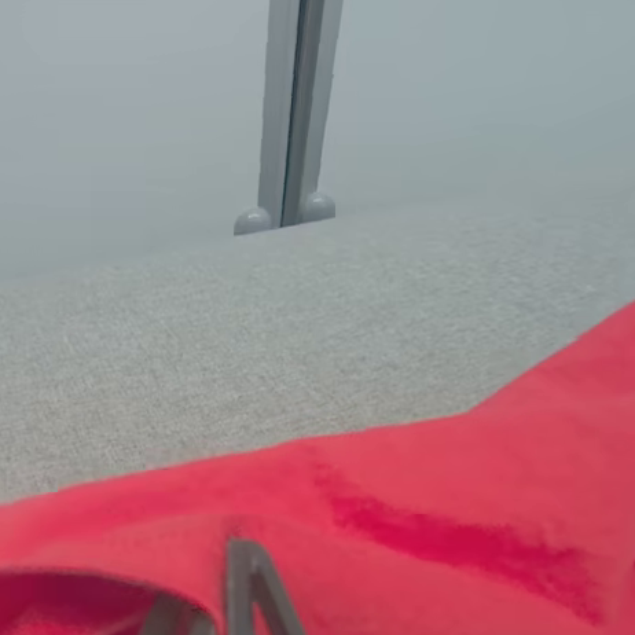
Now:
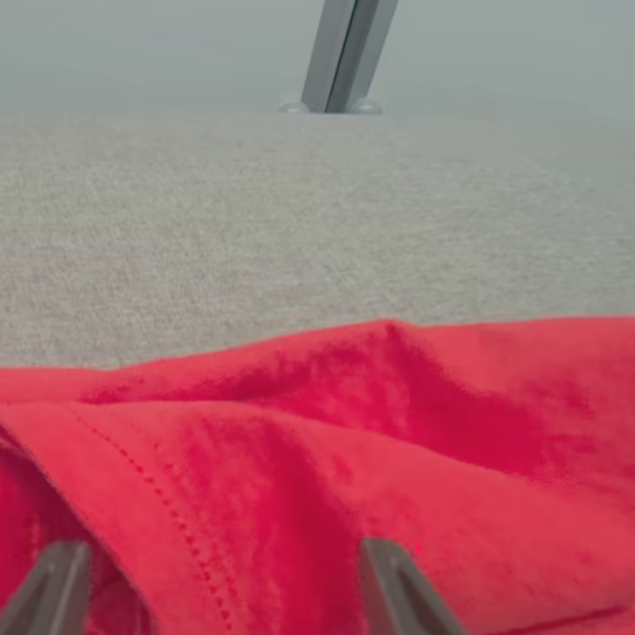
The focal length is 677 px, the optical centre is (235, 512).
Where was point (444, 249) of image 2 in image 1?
[362, 343]
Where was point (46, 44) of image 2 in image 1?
[28, 203]
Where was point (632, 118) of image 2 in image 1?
[570, 158]
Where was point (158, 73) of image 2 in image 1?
[128, 208]
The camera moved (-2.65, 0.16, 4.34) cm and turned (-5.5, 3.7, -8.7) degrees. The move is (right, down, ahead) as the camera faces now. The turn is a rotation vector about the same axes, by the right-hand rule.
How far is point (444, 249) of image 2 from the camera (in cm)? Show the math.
In image 1: (362, 343)
Lens distortion: small
Corrected for the turn = (362, 343) rotated by (5.5, -3.7, 8.7) degrees = (350, 293)
Shift in x = 350 - 444 = -94 px
Pixels from centre = 350 - 235 = 115 px
Depth = (focal length * move right - pixels from centre * move ahead) / shift = (677 * (-2.65) - 115 * 4.34) / (-94) = (-1794.05 - 499.1) / (-94) = -2293.15 / (-94) = 24.4 cm
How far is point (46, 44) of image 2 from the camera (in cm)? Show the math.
In image 1: (28, 203)
Lens distortion: too large to triangulate
Depth by eye: about 48.2 cm
